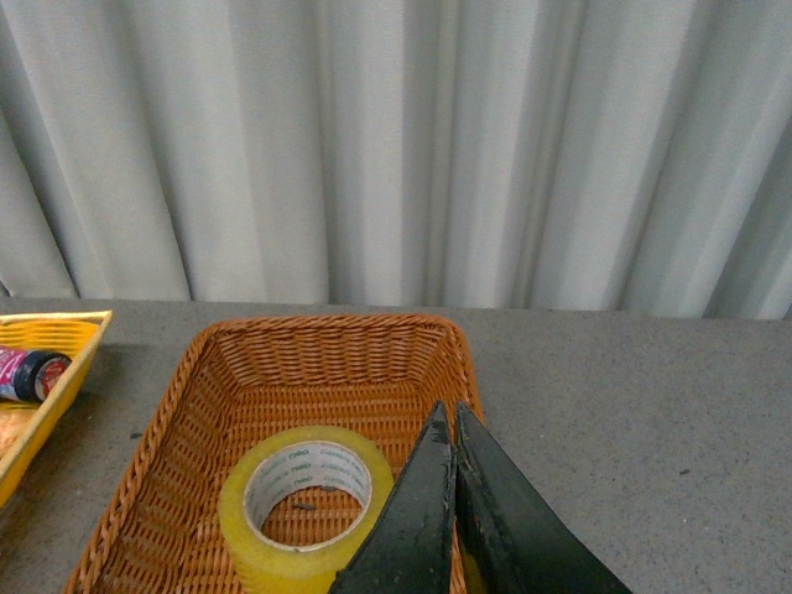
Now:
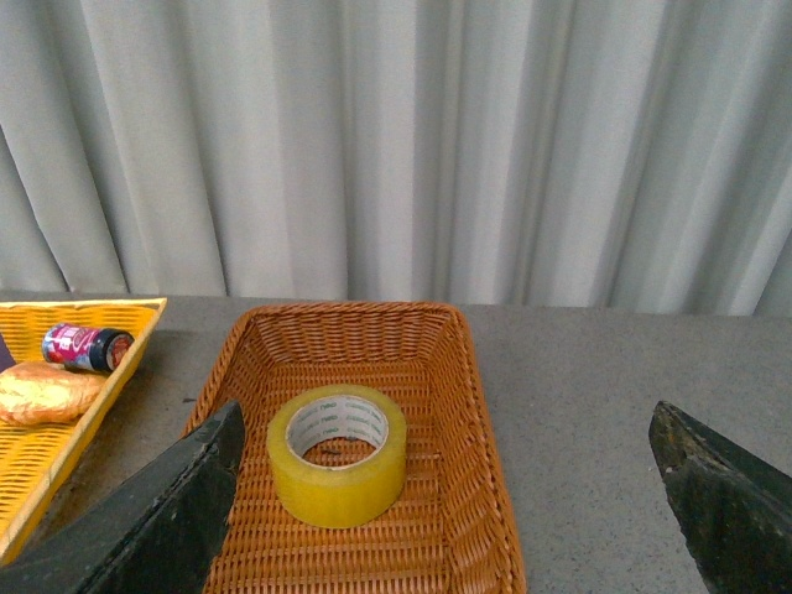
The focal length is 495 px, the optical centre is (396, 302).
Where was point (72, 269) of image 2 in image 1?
[9, 272]
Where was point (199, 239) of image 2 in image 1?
[155, 238]
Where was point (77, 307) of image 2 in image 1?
[4, 322]
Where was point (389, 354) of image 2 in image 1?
[375, 375]
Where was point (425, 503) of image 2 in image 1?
hidden
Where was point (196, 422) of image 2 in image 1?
[131, 482]
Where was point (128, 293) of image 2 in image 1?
[76, 298]
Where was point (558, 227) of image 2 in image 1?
[568, 221]
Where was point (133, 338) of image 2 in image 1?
[70, 360]
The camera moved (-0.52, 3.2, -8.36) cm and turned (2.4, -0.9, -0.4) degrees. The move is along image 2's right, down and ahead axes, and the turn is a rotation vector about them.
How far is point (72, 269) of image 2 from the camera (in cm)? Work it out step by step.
Same point in image 1: (9, 272)
Lens distortion: small
Corrected for the turn = (9, 272) rotated by (-2.4, 0.9, 0.4) degrees = (22, 290)
Disparity in x = 22 - 72 = -50 px
Pixels from centre = 22 - 396 = -374 px
Depth = (focal length * move right - pixels from centre * move ahead) / disparity = (495 * (-0.52) - (-374) * (-8.36)) / (-50) = (-257.4 - 3126.64) / (-50) = -3384.04 / (-50) = 67.7 cm
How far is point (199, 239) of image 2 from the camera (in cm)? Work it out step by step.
Same point in image 1: (155, 238)
Lens distortion: small
Corrected for the turn = (155, 238) rotated by (-2.4, 0.9, 0.4) degrees = (166, 258)
Disparity in x = 166 - 199 = -33 px
Pixels from centre = 166 - 396 = -230 px
Depth = (focal length * move right - pixels from centre * move ahead) / disparity = (495 * (-0.52) - (-230) * (-8.36)) / (-33) = (-257.4 - 1922.8) / (-33) = -2180.2 / (-33) = 66.1 cm
